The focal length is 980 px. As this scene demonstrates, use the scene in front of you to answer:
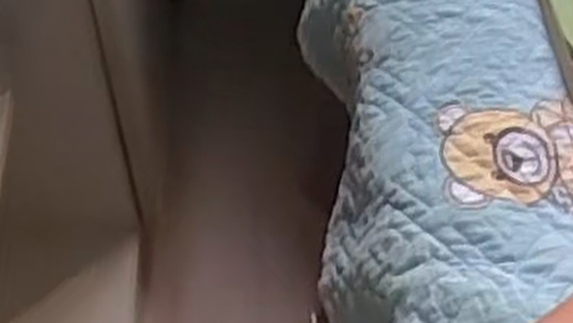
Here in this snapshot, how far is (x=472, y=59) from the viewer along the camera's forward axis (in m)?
0.70

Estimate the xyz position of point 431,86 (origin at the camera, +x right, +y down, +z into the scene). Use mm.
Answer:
(104, -53, 698)

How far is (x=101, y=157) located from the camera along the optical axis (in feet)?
3.26

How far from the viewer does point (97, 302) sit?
1.09 metres

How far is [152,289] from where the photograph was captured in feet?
3.67

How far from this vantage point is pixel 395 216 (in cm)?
65.4

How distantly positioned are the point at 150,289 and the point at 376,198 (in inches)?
19.86

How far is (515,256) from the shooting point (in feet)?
2.00

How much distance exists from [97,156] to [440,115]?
43.0 centimetres

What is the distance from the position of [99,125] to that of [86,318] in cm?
24.5

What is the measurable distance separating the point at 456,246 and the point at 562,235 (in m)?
0.07

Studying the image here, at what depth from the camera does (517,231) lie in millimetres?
620

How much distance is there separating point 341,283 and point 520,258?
142mm

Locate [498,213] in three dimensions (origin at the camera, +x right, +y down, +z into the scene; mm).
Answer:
(137, 34, 630)

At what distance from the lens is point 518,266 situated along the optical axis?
0.61 meters

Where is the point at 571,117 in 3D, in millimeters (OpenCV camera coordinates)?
(197, -30, 672)

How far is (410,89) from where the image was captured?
2.305 ft
